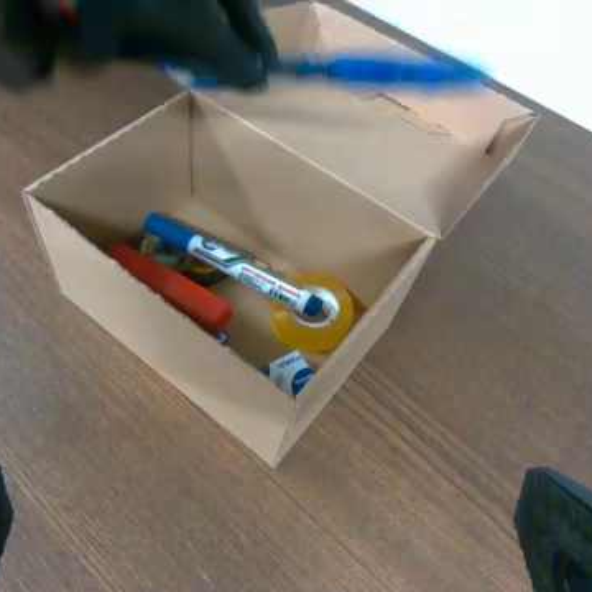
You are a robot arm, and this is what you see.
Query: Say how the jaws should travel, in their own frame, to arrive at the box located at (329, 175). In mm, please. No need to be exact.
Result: right by 37; up by 3; forward by 252
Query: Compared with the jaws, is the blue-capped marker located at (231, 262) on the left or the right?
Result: left
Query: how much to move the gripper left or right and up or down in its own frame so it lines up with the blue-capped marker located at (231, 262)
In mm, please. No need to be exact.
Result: left by 25; down by 59
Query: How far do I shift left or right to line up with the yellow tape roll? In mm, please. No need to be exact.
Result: right by 30
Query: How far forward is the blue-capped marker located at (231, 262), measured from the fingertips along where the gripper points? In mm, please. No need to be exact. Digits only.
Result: 265
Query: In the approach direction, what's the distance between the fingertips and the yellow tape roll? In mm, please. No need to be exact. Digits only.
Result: 243
